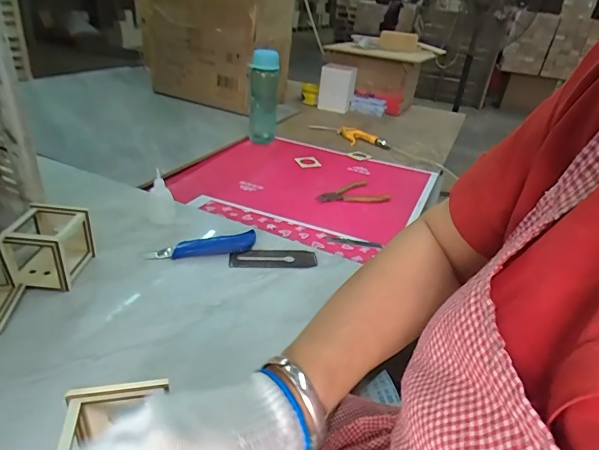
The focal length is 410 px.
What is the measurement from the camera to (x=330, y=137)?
1.242 metres

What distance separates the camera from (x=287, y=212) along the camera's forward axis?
0.875 meters

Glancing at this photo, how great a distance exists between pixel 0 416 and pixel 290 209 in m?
0.609

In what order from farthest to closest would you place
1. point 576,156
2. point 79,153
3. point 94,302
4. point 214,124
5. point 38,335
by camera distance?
point 214,124 → point 79,153 → point 94,302 → point 38,335 → point 576,156

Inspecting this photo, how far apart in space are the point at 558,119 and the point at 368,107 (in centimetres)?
133.8

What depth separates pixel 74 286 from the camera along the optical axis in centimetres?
53.7

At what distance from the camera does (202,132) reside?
109.7cm

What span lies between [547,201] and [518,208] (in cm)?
2.8

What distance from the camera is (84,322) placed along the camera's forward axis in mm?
485

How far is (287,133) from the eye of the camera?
1.232 meters

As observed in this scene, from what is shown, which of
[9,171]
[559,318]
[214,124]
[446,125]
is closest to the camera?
[559,318]

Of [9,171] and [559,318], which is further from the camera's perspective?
[9,171]

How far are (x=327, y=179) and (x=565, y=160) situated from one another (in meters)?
0.772

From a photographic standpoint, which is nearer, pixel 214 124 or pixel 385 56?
pixel 214 124

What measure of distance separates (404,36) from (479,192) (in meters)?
1.497

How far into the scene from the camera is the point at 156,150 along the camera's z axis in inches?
38.38

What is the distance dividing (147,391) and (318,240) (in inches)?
17.04

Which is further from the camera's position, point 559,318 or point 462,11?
point 462,11

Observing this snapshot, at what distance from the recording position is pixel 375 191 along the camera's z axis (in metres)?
0.943

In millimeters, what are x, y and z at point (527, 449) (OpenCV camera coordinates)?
(81, 79, 145)

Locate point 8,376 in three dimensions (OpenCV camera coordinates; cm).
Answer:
(-29.1, 15.1, 41.0)

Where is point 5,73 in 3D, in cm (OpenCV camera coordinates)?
(-37.2, -19.2, 51.9)

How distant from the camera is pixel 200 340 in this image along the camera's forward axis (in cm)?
48.2
